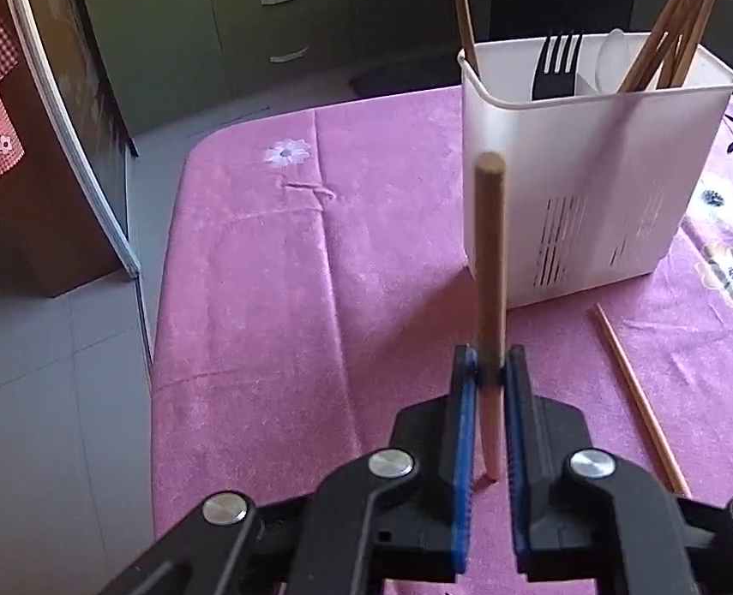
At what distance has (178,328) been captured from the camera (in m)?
0.354

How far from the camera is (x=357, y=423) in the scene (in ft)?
0.973

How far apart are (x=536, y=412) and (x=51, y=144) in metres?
1.253

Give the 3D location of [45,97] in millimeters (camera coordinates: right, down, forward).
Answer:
(-729, -392, 936)

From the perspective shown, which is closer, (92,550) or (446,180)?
(446,180)

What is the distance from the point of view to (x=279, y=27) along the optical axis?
1617mm

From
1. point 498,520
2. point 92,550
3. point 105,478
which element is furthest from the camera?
point 105,478

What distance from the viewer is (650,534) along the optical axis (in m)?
0.060

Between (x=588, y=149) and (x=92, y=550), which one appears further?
(x=92, y=550)

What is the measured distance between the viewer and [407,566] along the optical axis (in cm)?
7.3

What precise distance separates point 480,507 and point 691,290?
0.210 m

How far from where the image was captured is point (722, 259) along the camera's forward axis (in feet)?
1.068

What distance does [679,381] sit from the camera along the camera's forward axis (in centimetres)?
27.7

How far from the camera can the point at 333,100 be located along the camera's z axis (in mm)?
1804

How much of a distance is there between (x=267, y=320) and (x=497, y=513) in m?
0.189

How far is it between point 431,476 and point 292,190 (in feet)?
1.217

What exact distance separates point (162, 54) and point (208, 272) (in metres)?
1.492

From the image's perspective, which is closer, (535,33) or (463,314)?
(463,314)

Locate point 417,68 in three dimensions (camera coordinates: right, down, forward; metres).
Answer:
(0.172, -0.870, 1.869)

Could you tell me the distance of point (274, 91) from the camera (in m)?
1.807

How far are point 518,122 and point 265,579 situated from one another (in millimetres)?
197

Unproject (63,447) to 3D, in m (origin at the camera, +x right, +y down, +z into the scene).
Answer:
(-0.753, 0.375, 1.094)

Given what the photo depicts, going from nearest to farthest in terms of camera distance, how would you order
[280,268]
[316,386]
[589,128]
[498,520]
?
1. [589,128]
2. [498,520]
3. [316,386]
4. [280,268]
